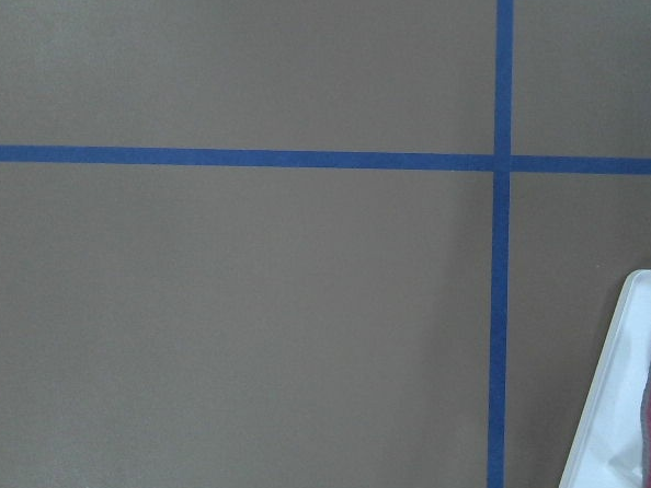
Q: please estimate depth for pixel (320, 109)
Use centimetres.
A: 30.9cm
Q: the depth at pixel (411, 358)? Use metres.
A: 0.309m
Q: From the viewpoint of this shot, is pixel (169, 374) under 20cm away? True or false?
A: false
